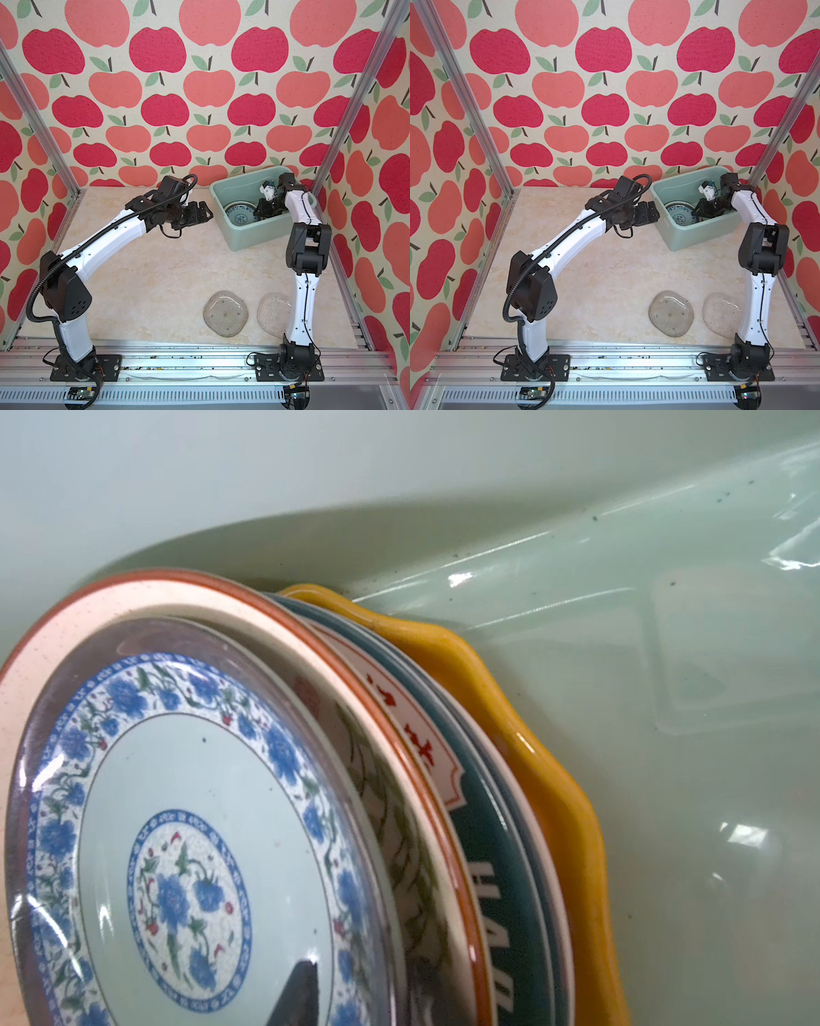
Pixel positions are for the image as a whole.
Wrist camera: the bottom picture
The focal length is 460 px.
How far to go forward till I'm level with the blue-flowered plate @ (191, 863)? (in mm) about 39 mm
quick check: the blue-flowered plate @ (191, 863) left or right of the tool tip left
